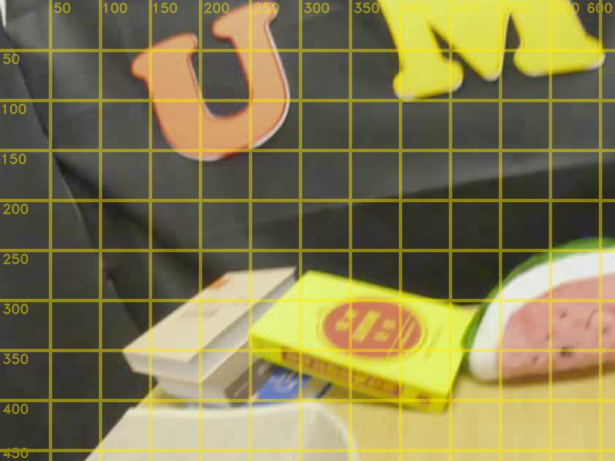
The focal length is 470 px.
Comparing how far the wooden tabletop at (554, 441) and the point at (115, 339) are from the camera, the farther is the point at (115, 339).
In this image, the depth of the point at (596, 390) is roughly 42.1 cm.
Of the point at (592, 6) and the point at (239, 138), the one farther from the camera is the point at (239, 138).
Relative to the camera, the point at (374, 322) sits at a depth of 58.1 cm.
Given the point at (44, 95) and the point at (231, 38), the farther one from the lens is the point at (44, 95).
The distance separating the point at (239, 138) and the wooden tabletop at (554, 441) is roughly 74.8 cm.
